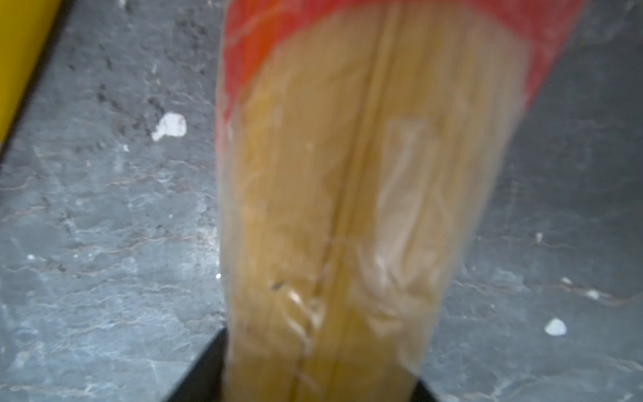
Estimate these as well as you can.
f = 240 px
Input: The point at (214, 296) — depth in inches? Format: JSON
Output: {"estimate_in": 3.6}
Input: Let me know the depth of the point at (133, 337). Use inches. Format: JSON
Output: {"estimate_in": 3.7}
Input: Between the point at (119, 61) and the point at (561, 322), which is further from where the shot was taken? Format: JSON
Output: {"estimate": "point at (561, 322)"}
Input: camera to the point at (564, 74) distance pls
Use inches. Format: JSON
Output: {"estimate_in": 3.2}
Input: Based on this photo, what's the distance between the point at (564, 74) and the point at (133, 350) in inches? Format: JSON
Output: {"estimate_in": 7.3}
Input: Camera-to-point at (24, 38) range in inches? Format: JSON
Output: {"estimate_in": 2.5}
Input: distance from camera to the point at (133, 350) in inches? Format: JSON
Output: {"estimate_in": 3.8}
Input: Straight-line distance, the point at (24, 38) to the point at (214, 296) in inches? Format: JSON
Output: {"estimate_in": 3.8}
